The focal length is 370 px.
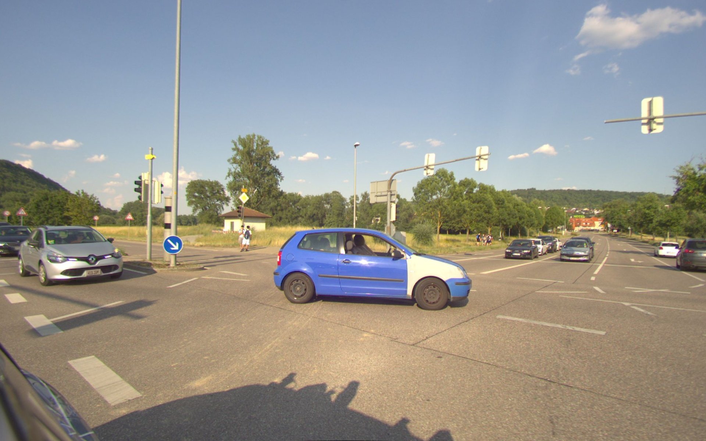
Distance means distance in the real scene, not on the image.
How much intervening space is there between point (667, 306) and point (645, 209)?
85789 mm

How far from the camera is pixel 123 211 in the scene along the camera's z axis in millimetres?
42045

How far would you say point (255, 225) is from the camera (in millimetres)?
60228

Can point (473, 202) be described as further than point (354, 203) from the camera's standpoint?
Yes

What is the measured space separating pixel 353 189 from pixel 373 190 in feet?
4.71

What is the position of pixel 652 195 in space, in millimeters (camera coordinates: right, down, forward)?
(61289, -4584, 73680)

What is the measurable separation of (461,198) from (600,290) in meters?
31.9

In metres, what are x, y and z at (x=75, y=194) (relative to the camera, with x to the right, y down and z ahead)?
(-58.14, -5.03, 78.29)

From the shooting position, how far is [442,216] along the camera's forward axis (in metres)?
43.1

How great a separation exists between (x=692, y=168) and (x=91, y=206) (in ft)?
319

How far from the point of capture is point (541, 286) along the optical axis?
10.5 meters

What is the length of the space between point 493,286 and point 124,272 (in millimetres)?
11253

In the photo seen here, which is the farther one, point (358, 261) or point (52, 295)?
point (52, 295)

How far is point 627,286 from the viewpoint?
1064 centimetres

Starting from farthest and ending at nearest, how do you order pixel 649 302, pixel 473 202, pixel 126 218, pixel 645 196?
pixel 645 196
pixel 473 202
pixel 126 218
pixel 649 302

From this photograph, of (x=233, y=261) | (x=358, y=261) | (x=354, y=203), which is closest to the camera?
(x=358, y=261)

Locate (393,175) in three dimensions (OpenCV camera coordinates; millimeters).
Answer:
(3086, -2828, 24612)

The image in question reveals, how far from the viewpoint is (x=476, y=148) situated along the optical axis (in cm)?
2085

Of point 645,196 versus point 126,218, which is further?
point 645,196

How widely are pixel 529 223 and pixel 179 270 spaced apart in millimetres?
80372

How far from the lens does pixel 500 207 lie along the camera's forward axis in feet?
189

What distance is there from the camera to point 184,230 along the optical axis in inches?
2687

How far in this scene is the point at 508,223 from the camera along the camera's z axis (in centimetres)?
5676
